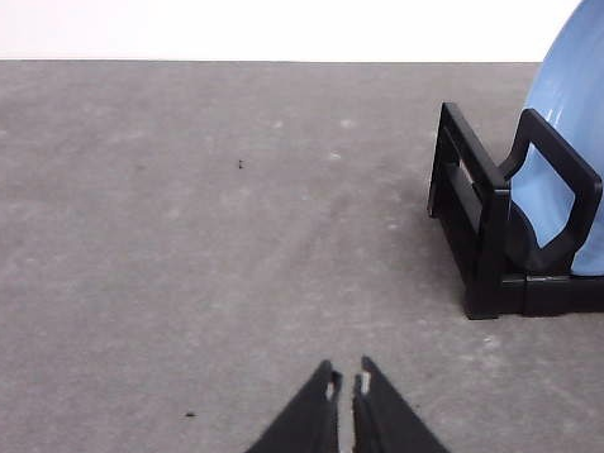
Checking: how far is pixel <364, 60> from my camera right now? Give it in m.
It's about 0.711m away.
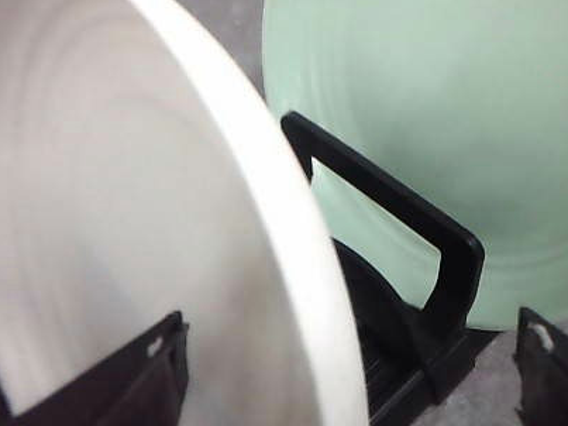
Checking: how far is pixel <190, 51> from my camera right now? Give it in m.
It's about 0.117m away.
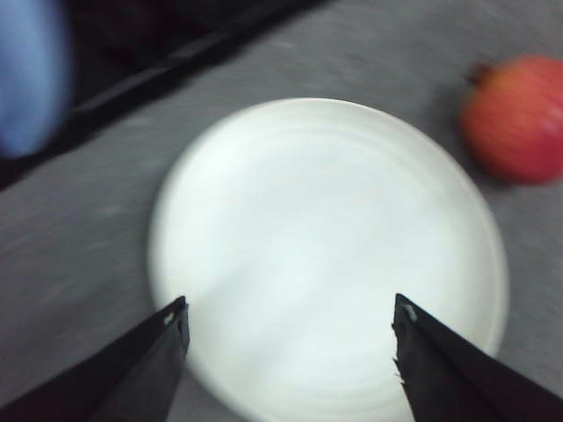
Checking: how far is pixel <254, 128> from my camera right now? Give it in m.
It's about 0.269m away.
